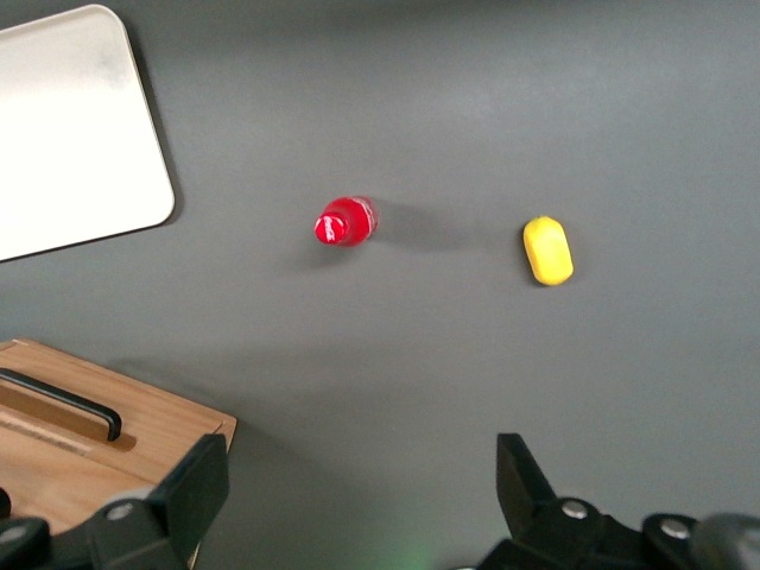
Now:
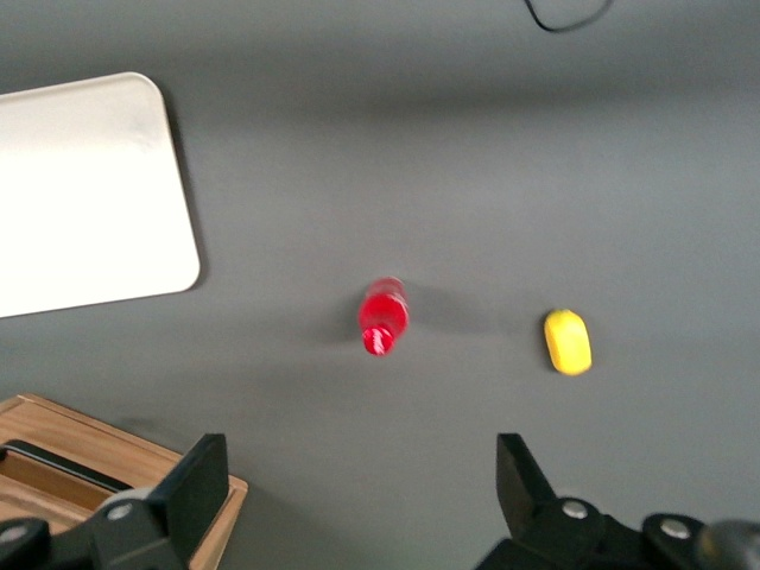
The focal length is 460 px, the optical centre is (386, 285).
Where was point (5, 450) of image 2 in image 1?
out of view
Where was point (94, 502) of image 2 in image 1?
[80, 428]
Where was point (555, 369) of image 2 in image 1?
[537, 282]
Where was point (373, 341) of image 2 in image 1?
[325, 227]
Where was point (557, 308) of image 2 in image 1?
[535, 216]
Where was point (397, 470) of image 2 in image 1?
[383, 398]
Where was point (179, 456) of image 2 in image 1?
[169, 393]
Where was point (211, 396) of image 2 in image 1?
[195, 330]
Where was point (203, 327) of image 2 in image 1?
[182, 260]
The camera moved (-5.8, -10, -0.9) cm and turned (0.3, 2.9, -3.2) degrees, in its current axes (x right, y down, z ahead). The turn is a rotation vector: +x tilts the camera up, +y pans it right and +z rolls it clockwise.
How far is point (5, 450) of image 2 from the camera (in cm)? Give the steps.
In image 1: out of view, so can't triangulate
Depth ≈ 50.5 cm
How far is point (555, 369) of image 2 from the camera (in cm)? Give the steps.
In image 1: (537, 282)
Lens distortion: small
Without the rotation = (537, 282) rotated by (-0.3, -2.9, 3.2) degrees = (511, 292)
Disparity in y = 292 - 369 = -77 px
Pixels from centre = 292 - 285 = 7 px
Depth = (focal length · move down - pixels from centre · move ahead) / disparity = (460 · (-10) - 7 · (-0.9)) / (-77) = (-4600 - (-6.3)) / (-77) = -4593.7 / (-77) = 59.7 cm
